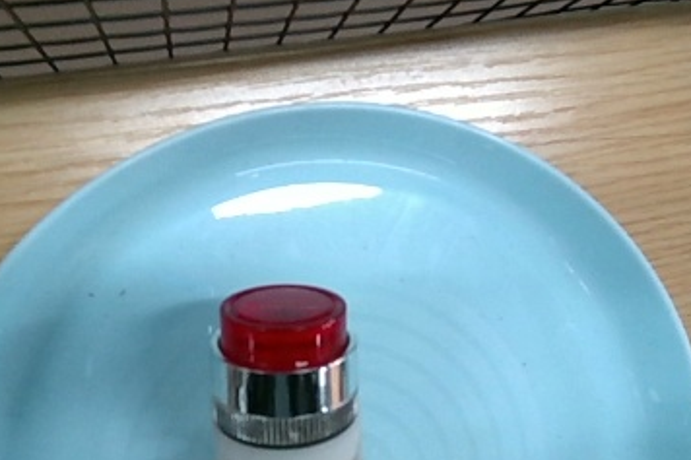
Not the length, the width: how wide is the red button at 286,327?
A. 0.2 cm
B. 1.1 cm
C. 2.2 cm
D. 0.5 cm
C. 2.2 cm
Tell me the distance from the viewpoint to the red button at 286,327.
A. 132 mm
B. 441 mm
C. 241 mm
A. 132 mm
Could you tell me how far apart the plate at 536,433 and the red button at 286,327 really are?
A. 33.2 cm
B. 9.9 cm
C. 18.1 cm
B. 9.9 cm
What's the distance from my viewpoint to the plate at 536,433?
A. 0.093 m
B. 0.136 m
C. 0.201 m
C. 0.201 m
